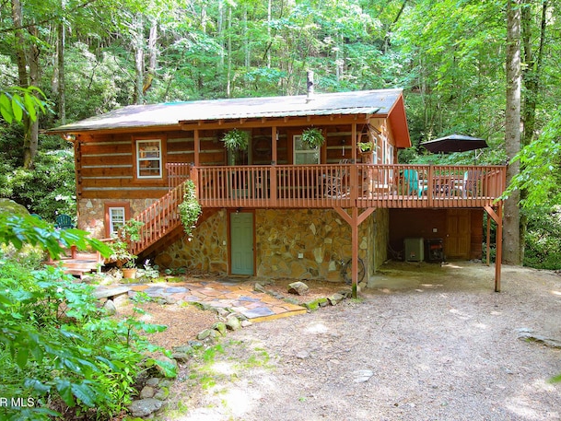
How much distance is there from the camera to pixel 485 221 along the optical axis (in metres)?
17.9

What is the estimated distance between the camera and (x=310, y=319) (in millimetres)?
8412

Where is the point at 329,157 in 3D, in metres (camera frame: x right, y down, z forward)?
(1.48, -1.59, 11.66)

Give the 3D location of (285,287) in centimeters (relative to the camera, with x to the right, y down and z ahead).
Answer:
(13, 216, 1072)

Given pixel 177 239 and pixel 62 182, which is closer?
pixel 177 239

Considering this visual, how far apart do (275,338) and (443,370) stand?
9.52 feet

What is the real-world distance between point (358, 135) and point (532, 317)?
622cm

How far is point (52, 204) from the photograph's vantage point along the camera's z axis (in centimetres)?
1642

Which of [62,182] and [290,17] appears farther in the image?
[290,17]

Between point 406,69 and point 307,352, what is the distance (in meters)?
21.3

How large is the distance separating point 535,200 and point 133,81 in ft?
68.7

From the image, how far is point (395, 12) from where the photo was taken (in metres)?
26.1

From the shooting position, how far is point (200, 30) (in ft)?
73.7

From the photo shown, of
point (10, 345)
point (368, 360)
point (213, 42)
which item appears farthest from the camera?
point (213, 42)

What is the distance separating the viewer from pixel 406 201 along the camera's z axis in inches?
388

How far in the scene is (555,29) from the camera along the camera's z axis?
1484 centimetres

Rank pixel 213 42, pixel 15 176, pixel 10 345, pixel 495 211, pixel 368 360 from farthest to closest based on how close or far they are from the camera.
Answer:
1. pixel 213 42
2. pixel 15 176
3. pixel 495 211
4. pixel 368 360
5. pixel 10 345

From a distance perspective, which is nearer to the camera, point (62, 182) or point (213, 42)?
point (62, 182)

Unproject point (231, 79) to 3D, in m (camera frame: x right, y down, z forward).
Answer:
(-3.11, -8.32, 24.38)

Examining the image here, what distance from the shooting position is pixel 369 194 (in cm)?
1012

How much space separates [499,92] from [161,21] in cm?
1586

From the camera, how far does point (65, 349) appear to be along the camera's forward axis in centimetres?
229

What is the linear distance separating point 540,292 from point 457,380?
6.40 m
